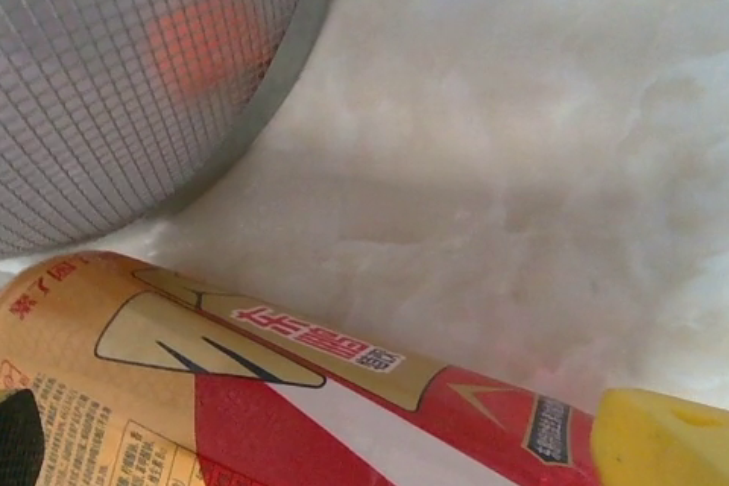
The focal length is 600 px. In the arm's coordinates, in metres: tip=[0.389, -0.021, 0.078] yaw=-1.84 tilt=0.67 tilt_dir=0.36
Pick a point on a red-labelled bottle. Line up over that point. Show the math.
Red-labelled bottle: pixel (208, 418)
Where the gripper would land: (345, 401)
Offset right in the image ~ -0.024 m
Offset up in the image ~ -0.004 m
Image right, in the arm's axes = (cos(yaw), sin(yaw)) = (cos(-1.84), sin(-1.84)) = (-0.266, -0.964)
Image up, in the arm's axes = (-sin(yaw), cos(yaw)) = (0.964, -0.266)
Move = offset right * image right + offset up * image up = -0.024 * (-0.266, -0.964) + (-0.004) * (0.964, -0.266) = (0.003, 0.024) m
Target = tip + move = (0.389, -0.021) + (0.003, 0.024) = (0.392, 0.003) m
Length of the move = sqrt(0.003**2 + 0.024**2) = 0.024 m
Lined up before moving (within 0.02 m)? 0.024 >= 0.02, so no
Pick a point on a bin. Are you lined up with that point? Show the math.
Bin: pixel (56, 23)
Where the gripper would land: (345, 401)
Offset right in the image ~ -0.037 m
Offset up in the image ~ 0.062 m
Image right, in the arm's axes = (cos(yaw), sin(yaw)) = (cos(-1.84), sin(-1.84)) = (-0.266, -0.964)
Image up, in the arm's axes = (-sin(yaw), cos(yaw)) = (0.964, -0.266)
Move = offset right * image right + offset up * image up = -0.037 * (-0.266, -0.964) + 0.062 * (0.964, -0.266) = (0.070, 0.019) m
Target = tip + move = (0.389, -0.021) + (0.070, 0.019) = (0.459, -0.002) m
Length of the move = sqrt(0.070**2 + 0.019**2) = 0.073 m
Lined up (within 0.02 m)? 0.073 >= 0.02, so no
